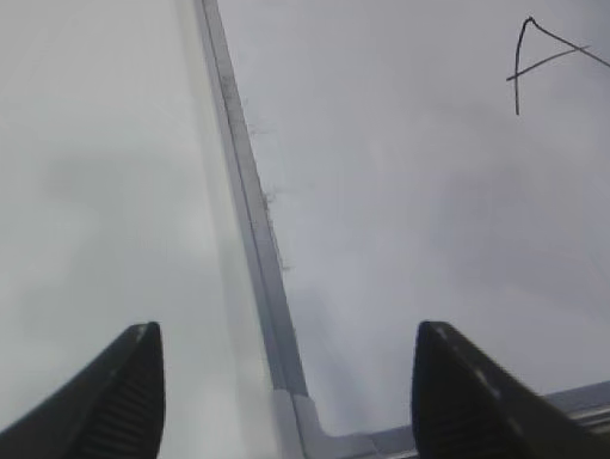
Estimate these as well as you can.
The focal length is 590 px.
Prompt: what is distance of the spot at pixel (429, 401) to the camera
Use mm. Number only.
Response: 110

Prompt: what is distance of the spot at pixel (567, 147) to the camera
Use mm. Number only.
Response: 371

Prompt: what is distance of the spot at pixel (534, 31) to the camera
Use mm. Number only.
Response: 424

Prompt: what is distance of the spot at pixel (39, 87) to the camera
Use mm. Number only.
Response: 401

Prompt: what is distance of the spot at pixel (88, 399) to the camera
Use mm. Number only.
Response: 86

